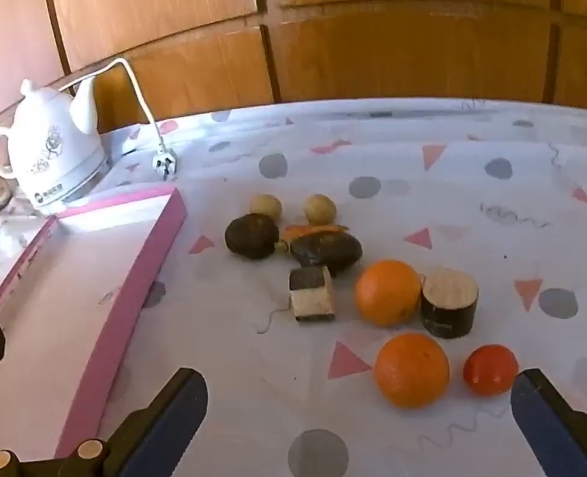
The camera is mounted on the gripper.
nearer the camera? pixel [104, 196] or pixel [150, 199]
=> pixel [150, 199]
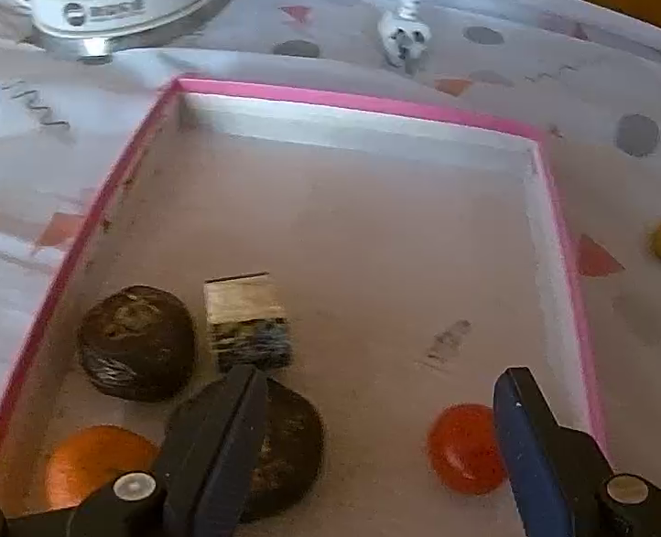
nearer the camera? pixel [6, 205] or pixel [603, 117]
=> pixel [6, 205]
